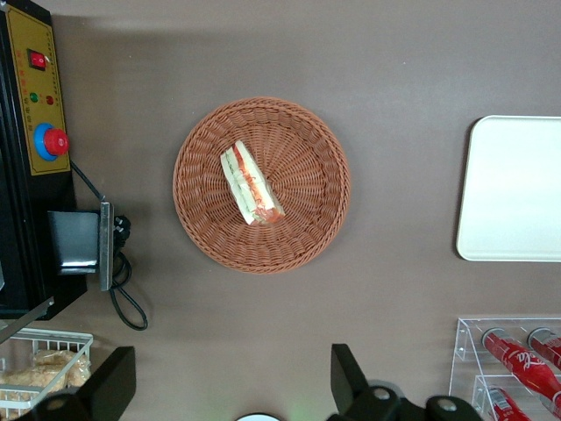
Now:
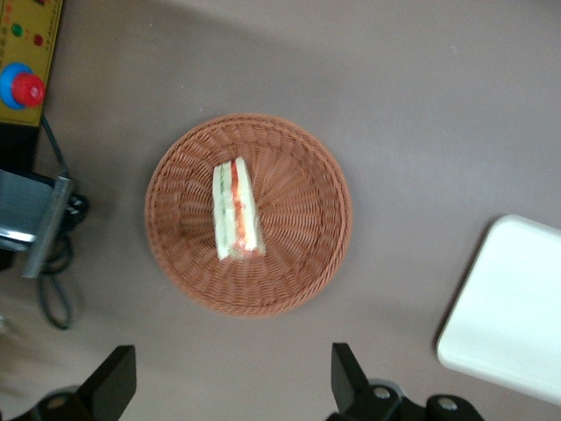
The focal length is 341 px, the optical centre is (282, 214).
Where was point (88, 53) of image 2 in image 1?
[88, 97]
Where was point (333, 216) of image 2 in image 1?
[331, 164]
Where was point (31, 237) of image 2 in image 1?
[95, 260]
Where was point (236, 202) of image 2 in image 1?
[246, 176]
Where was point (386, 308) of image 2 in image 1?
[402, 229]
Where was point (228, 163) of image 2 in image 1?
[230, 148]
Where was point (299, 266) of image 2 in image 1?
[316, 216]
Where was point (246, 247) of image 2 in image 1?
[266, 208]
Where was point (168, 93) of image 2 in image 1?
[163, 108]
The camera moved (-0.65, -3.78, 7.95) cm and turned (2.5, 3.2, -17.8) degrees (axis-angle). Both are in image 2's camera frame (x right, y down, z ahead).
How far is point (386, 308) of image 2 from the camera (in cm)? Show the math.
In image 1: (402, 229)
Lens distortion: small
Corrected for the turn = (402, 229) rotated by (-2.5, -3.2, 17.8) degrees = (369, 276)
Disparity in y = 276 - 308 = -32 px
Pixels from centre = 276 - 214 = 62 px
Depth = (focal length * move down - pixels from centre * move ahead) / disparity = (341 * (-3.78) - 62 * 7.95) / (-32) = (-1288.98 - 492.9) / (-32) = -1781.88 / (-32) = 55.7 cm
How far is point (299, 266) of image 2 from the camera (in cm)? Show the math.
In image 1: (316, 216)
Lens distortion: small
Corrected for the turn = (316, 216) rotated by (-2.5, -3.2, 17.8) degrees = (293, 238)
Disparity in y = 238 - 266 = -28 px
Pixels from centre = 238 - 214 = 24 px
Depth = (focal length * move down - pixels from centre * move ahead) / disparity = (341 * (-3.78) - 24 * 7.95) / (-28) = (-1288.98 - 190.8) / (-28) = -1479.78 / (-28) = 52.8 cm
